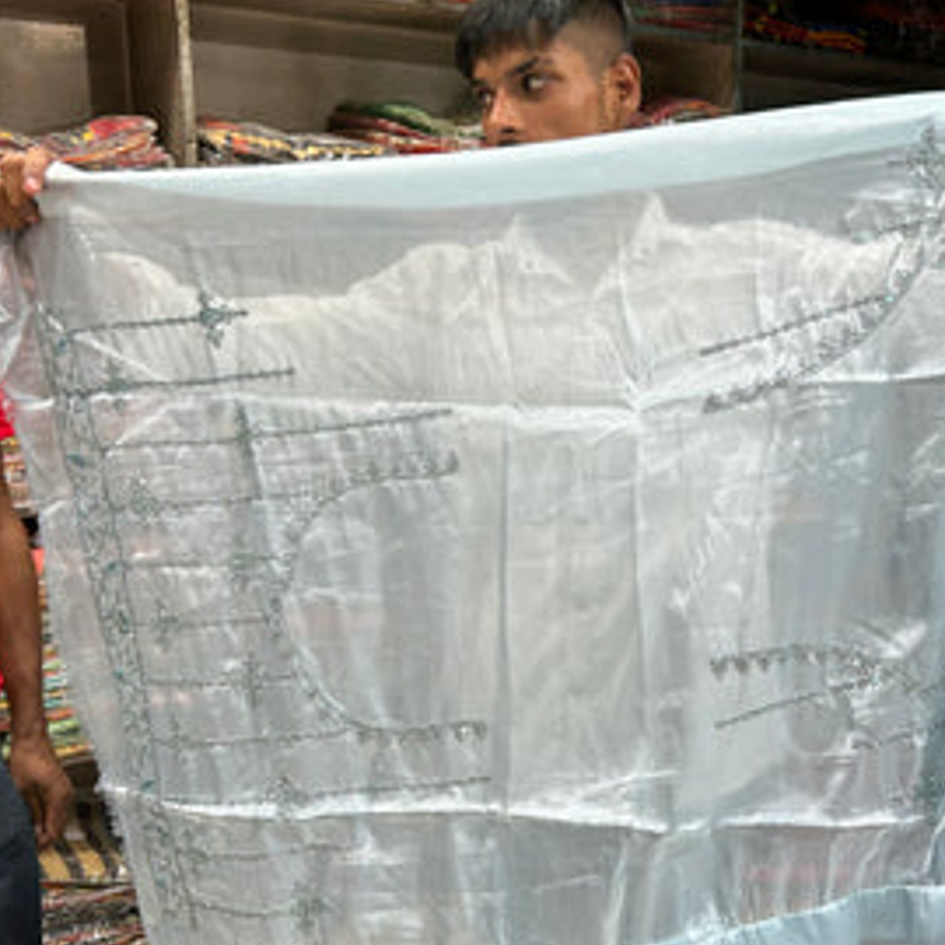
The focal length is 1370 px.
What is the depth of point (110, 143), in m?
2.529
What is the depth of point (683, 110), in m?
3.159
